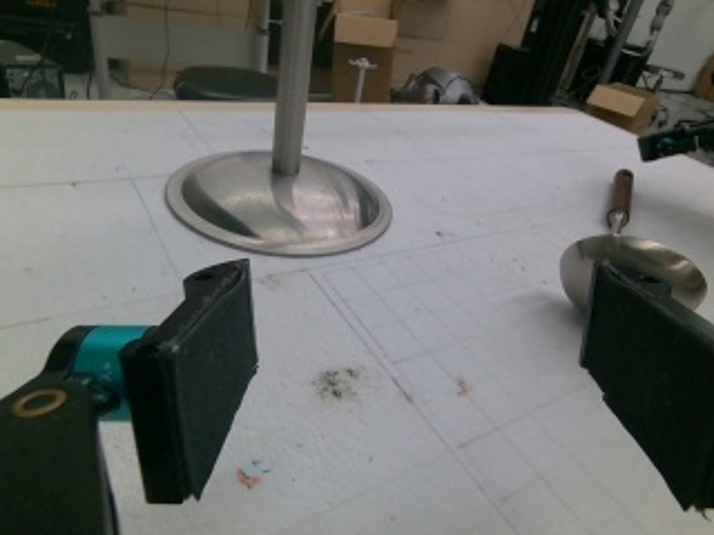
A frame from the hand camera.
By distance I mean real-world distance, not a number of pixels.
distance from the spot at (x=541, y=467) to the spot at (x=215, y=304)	15.6 cm.
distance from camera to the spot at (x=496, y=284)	28.8 cm.
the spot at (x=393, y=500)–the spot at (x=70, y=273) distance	18.1 cm.
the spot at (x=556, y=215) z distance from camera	38.7 cm.
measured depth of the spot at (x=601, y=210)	41.3 cm.
